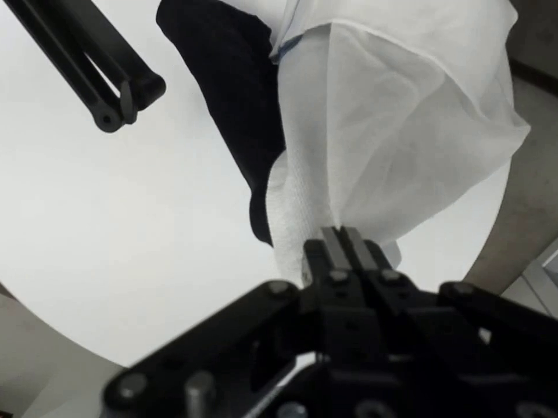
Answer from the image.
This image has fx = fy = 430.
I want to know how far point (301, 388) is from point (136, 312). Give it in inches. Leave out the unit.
30.9
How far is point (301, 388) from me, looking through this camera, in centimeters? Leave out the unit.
9.0
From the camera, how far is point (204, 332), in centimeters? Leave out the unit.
10.2
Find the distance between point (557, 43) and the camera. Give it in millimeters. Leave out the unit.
1238
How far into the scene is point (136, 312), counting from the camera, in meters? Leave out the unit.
0.806
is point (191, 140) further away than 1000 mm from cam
no
